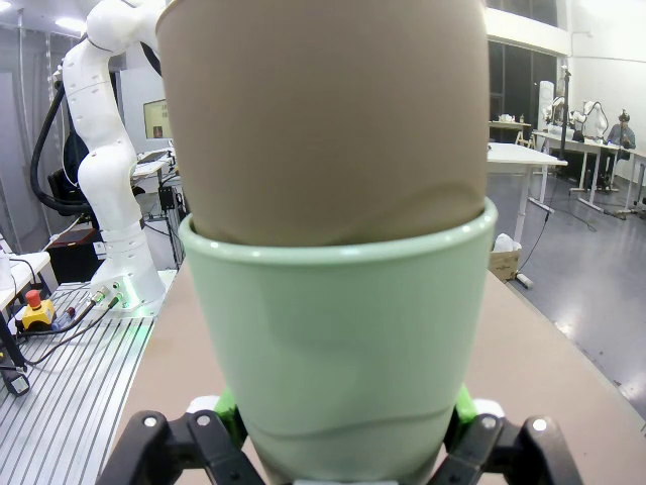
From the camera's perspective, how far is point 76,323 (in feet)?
2.332

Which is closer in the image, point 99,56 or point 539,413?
point 539,413

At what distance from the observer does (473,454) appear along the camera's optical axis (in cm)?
7.9

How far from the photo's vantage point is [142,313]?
2.605ft

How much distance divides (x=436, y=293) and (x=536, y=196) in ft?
16.199

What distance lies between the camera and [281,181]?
0.204 feet

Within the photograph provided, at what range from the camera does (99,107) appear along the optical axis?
628 mm

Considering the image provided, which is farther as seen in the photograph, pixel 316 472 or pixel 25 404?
pixel 25 404

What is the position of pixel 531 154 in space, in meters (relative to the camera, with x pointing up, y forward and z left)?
(0.634, 1.973, -1.325)

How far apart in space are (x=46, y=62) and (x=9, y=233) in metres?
2.314

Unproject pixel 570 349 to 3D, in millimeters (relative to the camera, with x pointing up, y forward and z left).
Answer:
(-136, 420, -355)

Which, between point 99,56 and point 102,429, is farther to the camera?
point 99,56

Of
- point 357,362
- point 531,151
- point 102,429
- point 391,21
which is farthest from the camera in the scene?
point 531,151

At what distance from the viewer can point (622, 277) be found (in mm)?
2172

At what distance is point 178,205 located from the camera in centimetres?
241.9

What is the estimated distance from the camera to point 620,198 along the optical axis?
12.962 ft

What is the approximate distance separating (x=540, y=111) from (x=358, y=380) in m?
7.482

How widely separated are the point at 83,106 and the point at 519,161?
1.972m

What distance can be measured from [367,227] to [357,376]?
3.2 centimetres

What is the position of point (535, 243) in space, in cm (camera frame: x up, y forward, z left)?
(9.7, 282.1, -188.3)

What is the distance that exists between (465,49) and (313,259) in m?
0.049

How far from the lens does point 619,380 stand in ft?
4.319

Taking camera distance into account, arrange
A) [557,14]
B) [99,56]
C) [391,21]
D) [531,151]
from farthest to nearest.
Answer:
[557,14] > [531,151] > [99,56] > [391,21]
